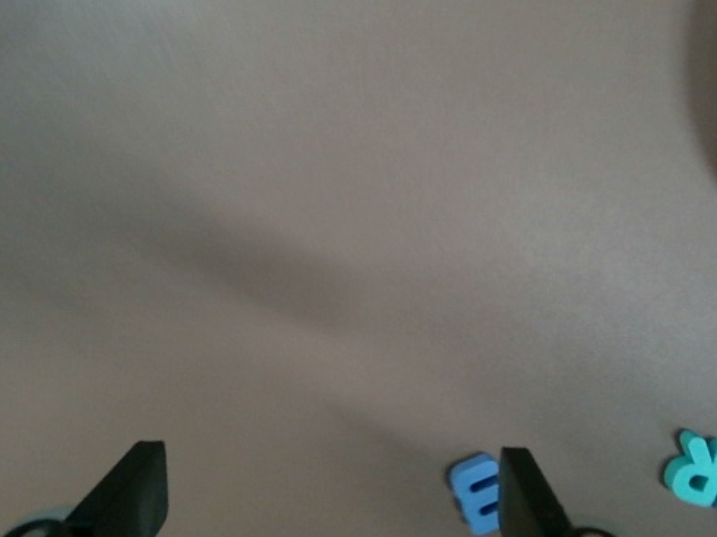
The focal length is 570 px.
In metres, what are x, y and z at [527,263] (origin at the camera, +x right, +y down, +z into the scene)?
(0.078, -0.002, 0.259)

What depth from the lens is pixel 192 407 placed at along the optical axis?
0.875 ft

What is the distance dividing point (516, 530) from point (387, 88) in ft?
0.587

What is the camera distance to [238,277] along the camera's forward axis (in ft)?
0.838

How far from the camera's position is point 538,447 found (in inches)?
10.94

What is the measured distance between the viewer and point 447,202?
252mm

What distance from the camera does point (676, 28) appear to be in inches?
9.52

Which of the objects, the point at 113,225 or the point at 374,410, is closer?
the point at 113,225

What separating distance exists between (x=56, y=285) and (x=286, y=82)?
5.36 inches

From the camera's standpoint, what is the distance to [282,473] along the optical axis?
27.5 cm

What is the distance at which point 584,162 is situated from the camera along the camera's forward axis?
0.251 m

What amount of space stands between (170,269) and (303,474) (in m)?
0.117

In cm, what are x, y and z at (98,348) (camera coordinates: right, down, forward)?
(-11.8, 3.6, 26.0)

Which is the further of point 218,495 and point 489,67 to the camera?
point 218,495

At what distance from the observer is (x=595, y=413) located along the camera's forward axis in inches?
10.85

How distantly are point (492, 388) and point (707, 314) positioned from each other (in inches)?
4.32

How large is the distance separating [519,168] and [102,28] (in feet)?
0.613

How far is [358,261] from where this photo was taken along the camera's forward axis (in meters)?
0.256

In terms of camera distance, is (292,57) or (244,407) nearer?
(292,57)

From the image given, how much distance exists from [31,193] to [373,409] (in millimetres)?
180

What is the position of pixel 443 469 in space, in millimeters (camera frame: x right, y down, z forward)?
(42, 99, 278)
